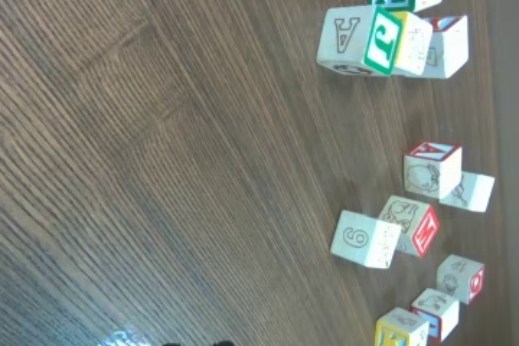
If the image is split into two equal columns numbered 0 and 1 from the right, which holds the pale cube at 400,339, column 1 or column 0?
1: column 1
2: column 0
2: column 0
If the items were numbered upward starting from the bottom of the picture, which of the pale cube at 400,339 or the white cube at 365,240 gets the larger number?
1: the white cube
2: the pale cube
1: the white cube
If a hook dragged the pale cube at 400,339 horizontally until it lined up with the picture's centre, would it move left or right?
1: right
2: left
2: left
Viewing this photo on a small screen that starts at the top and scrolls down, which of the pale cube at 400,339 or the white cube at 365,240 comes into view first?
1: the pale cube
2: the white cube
2: the white cube
